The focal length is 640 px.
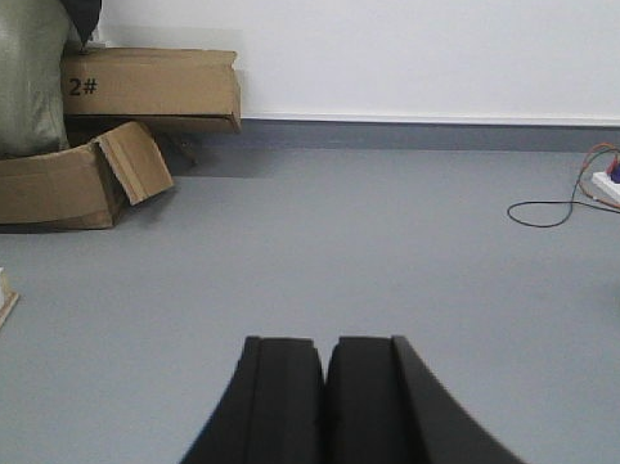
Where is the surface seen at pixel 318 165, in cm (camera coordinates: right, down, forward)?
(3.0, -23.4, 220.6)

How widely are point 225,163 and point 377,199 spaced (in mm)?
559

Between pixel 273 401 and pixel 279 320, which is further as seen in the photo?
pixel 279 320

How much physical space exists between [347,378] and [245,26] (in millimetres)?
2097

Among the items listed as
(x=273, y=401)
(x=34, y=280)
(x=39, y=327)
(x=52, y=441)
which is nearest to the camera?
(x=273, y=401)

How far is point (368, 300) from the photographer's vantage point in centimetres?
158.2

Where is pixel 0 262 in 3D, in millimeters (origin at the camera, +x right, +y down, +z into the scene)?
(-811, 80, 1705)

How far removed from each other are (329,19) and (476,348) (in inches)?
46.44

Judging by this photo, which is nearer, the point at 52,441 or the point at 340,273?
the point at 52,441

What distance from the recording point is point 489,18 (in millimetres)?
2025

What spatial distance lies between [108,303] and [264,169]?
0.798m

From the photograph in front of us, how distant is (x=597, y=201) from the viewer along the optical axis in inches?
78.81

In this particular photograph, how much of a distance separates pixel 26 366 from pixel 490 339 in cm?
102.0

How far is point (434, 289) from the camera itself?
1.618 meters

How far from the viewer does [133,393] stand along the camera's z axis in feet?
4.348

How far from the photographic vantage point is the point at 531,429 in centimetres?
124.6

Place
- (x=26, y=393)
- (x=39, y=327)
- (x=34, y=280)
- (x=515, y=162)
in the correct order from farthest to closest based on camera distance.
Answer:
(x=515, y=162) > (x=34, y=280) > (x=39, y=327) > (x=26, y=393)

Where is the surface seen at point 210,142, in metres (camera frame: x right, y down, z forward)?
(-0.361, -0.328, 2.307)

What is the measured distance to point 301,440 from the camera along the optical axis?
3.85 inches

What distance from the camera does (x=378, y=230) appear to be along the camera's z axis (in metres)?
1.847

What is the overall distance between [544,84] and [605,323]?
0.971 metres

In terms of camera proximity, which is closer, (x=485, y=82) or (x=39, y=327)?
(x=39, y=327)

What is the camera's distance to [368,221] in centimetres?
189.4
